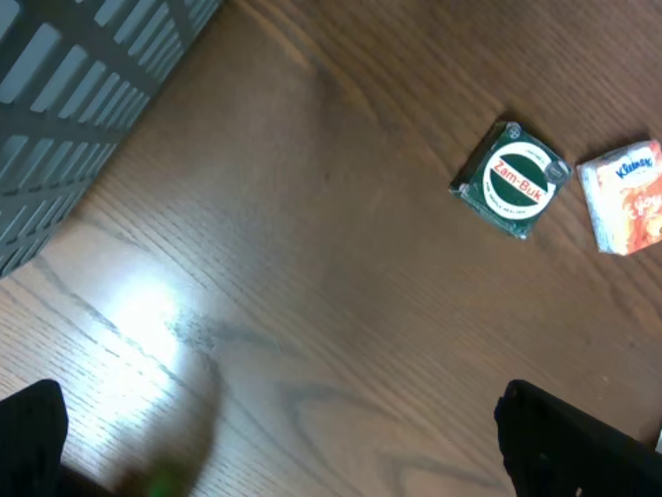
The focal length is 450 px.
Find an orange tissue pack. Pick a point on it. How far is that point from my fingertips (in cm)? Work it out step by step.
Where the fingertips would meet: pixel (273, 408), depth ≈ 9.5 cm
Orange tissue pack: pixel (625, 178), depth ≈ 32.1 cm
Forward = object depth - fingertip depth = 32.1 - 9.5 = 22.6 cm
Right of the fingertips ≈ 25.3 cm
Down from the fingertips ≈ -8.5 cm
Straight-line distance = √(forward² + right² + down²) = √(22.6² + 25.3² + (-8.5)²) = 35.0 cm
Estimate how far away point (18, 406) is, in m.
0.084
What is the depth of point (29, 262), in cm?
34.3
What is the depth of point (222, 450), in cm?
37.3
